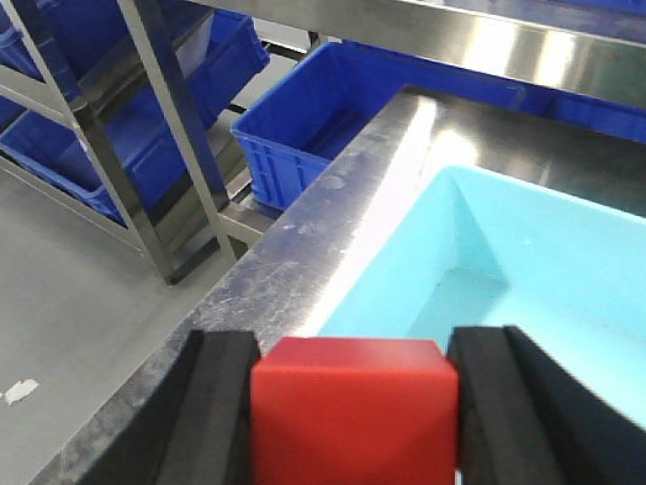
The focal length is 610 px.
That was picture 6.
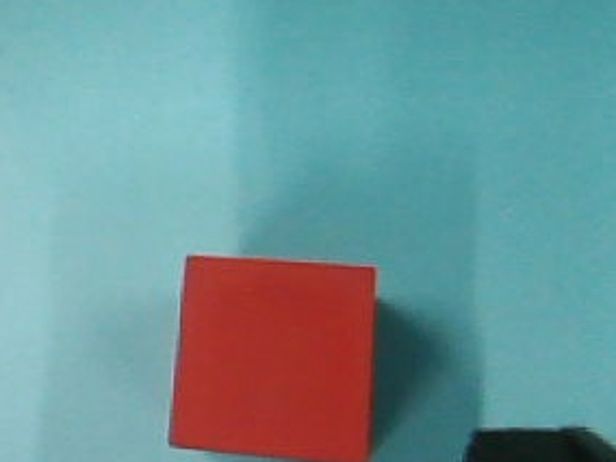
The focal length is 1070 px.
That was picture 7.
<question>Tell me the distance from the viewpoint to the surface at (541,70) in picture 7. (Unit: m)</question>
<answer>~0.238 metres</answer>
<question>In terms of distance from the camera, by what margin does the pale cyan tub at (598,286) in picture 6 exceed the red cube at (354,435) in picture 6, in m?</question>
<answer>~0.296 metres</answer>
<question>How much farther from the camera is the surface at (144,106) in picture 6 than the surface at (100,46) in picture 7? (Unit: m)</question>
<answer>1.144 metres</answer>
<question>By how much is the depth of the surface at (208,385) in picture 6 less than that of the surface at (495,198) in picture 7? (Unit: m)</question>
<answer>0.136 metres</answer>
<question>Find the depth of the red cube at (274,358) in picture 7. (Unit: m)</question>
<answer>~0.192 metres</answer>
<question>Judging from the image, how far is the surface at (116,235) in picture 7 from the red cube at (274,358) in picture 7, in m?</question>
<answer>~0.060 metres</answer>
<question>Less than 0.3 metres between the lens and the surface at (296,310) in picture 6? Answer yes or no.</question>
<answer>no</answer>
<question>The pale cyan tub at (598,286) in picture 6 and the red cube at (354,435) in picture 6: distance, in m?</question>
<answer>~0.345 metres</answer>
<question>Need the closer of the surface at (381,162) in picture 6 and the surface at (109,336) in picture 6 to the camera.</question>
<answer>the surface at (381,162) in picture 6</answer>
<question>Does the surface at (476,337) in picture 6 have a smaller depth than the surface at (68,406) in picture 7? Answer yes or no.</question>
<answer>yes</answer>
